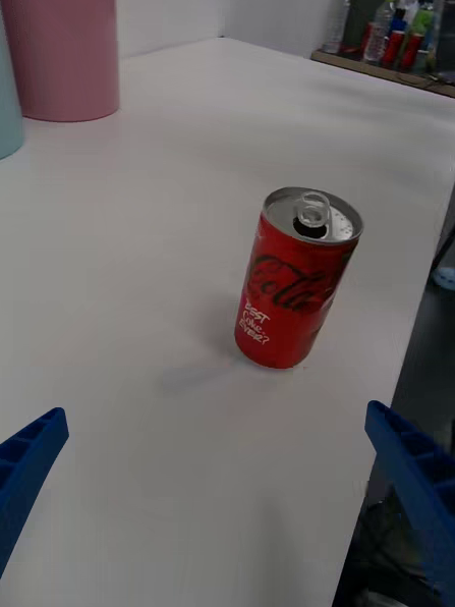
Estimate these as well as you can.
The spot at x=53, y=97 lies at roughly 466 mm from the camera.
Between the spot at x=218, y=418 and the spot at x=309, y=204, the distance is 127 mm.
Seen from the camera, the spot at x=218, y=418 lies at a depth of 224 mm.
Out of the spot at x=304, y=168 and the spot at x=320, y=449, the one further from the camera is the spot at x=304, y=168.
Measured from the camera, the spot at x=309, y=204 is 213 mm away.
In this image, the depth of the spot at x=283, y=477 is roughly 204 mm.
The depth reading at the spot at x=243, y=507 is 190 mm.
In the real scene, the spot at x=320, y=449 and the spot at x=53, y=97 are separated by 482 mm, point to point.
